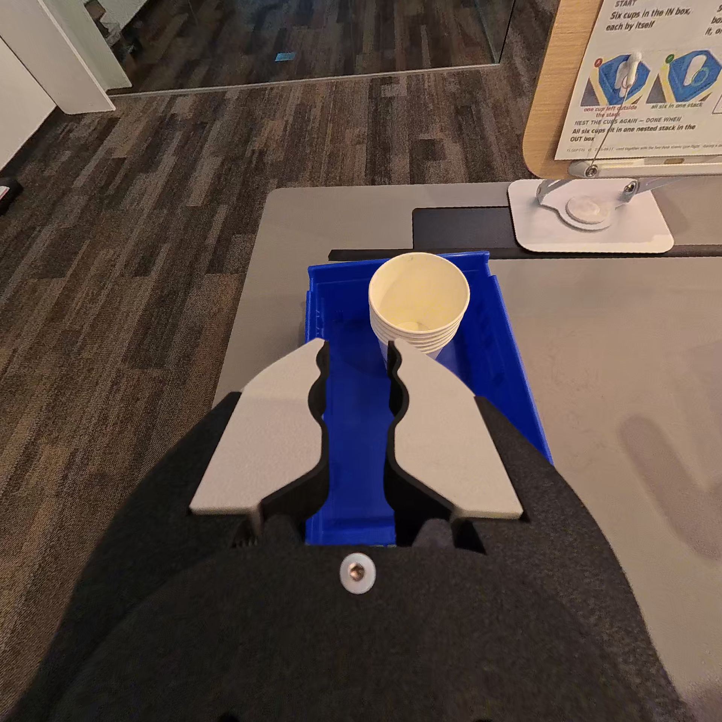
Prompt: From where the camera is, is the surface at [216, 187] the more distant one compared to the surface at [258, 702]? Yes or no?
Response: Yes

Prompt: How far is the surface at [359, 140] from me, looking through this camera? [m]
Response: The z-distance from the camera to the surface at [359, 140] is 1.8 meters.

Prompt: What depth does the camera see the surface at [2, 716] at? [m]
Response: From the viewpoint of this photo, the surface at [2, 716] is 0.8 meters away.

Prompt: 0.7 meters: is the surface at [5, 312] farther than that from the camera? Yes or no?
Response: Yes

